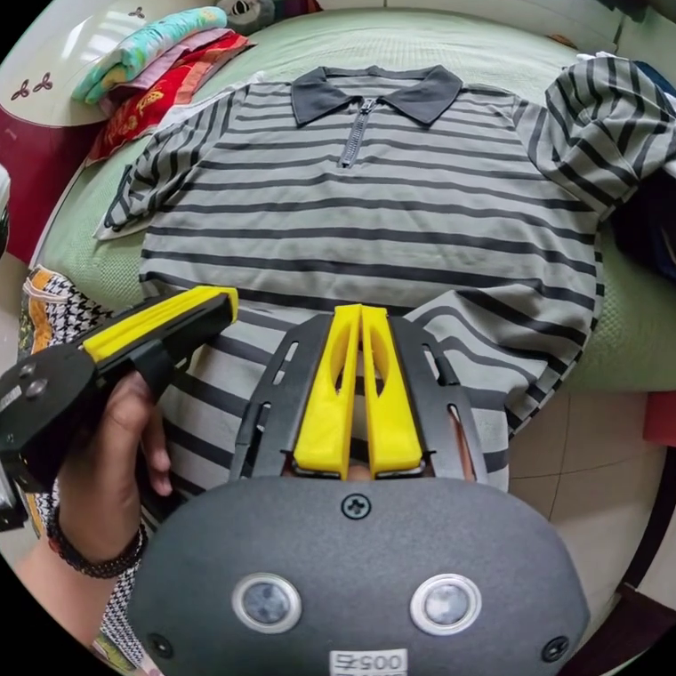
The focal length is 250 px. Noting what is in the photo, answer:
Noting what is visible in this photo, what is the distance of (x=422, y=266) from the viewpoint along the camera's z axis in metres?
0.20

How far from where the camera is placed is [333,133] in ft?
0.86

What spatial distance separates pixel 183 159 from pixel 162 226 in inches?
4.22

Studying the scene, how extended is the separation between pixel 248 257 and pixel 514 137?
37.5 centimetres

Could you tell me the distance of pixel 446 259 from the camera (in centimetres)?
20.1

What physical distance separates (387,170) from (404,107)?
0.465 ft

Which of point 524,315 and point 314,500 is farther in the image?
point 524,315

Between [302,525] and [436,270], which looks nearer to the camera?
[302,525]

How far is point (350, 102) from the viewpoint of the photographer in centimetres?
26.8

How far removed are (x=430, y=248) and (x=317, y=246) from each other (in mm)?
109

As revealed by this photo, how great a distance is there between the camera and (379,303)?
0.694ft

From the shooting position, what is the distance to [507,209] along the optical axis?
19.0cm

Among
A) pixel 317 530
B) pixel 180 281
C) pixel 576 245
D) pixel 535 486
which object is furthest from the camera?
pixel 535 486

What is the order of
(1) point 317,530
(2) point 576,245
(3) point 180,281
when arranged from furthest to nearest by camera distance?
(3) point 180,281, (2) point 576,245, (1) point 317,530

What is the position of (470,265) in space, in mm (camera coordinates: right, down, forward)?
(117, -64, 194)

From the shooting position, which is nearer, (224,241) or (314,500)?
(314,500)

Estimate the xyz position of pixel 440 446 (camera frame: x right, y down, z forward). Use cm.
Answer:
(2.7, 3.0, 6.1)

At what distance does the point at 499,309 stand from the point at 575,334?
93 millimetres

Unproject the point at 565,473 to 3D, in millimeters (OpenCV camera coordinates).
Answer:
(680, 442, 494)

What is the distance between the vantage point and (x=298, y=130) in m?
0.28

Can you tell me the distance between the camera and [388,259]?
0.703 feet

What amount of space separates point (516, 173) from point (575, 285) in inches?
5.73

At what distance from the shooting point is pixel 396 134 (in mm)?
244
